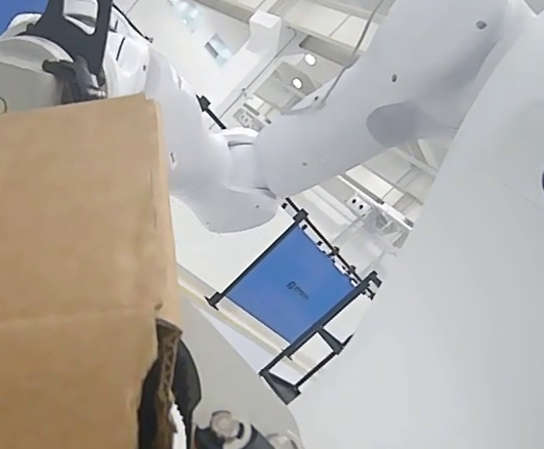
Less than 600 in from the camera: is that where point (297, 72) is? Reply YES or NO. YES
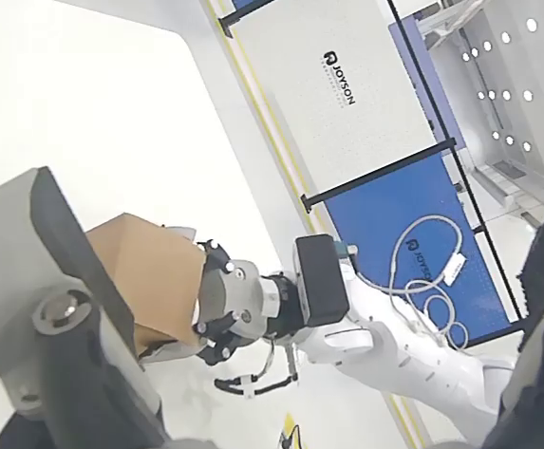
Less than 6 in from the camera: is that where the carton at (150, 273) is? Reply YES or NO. NO
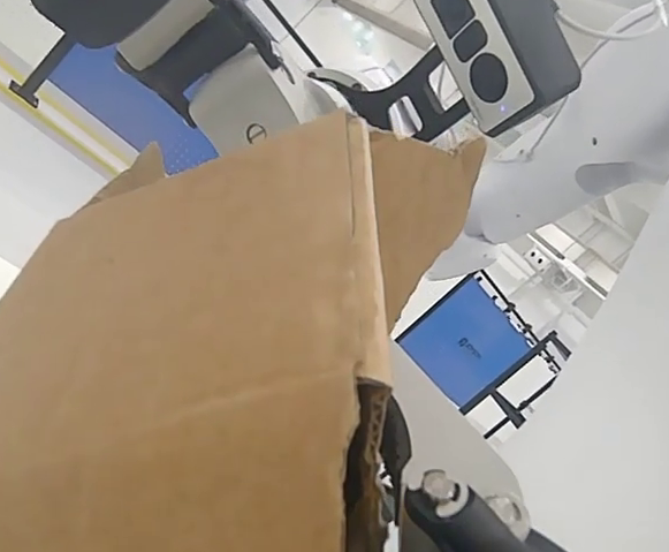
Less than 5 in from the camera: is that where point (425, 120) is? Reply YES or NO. NO
